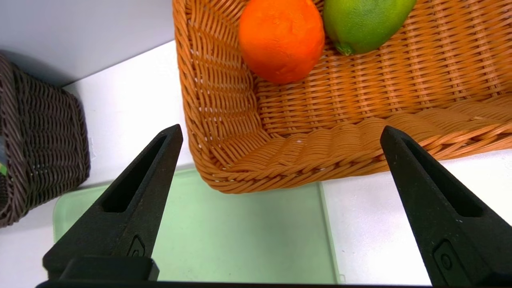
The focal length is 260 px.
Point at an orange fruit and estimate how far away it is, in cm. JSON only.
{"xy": [281, 36], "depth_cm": 19.2}
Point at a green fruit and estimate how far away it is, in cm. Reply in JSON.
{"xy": [363, 22], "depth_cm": 18.9}
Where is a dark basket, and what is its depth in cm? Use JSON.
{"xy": [43, 130], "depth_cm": 30.6}
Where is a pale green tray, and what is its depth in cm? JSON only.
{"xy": [248, 237], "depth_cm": 27.5}
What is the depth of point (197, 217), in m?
0.299
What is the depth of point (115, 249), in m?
0.062
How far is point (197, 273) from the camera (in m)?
0.293
